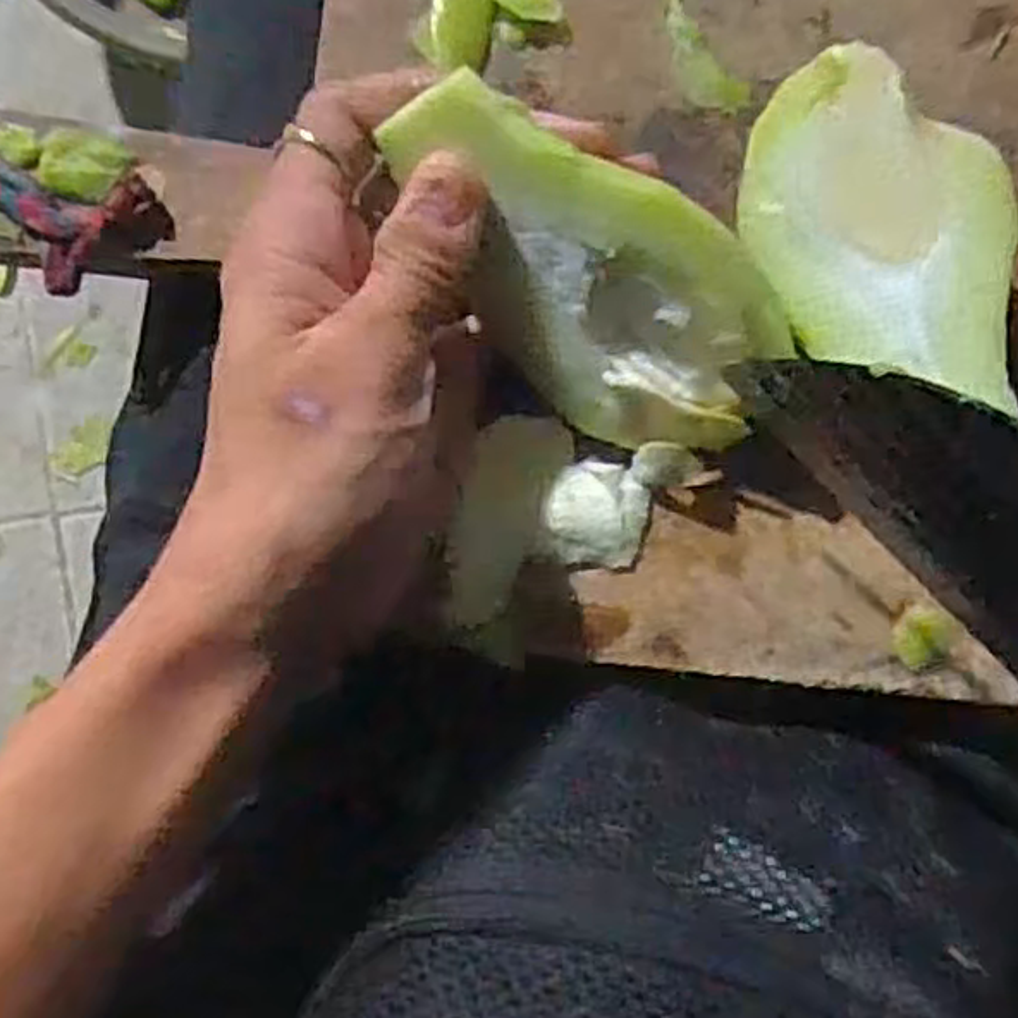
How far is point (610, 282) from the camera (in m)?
0.283
